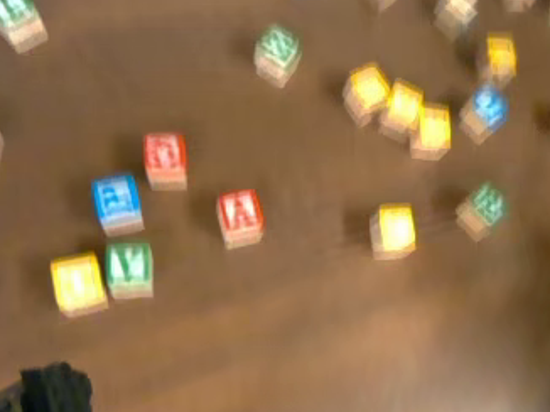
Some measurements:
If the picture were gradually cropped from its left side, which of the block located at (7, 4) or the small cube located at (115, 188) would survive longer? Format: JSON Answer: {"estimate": "the small cube"}
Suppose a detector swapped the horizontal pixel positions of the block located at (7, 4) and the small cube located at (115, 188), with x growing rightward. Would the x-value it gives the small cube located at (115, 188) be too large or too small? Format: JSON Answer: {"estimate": "too small"}
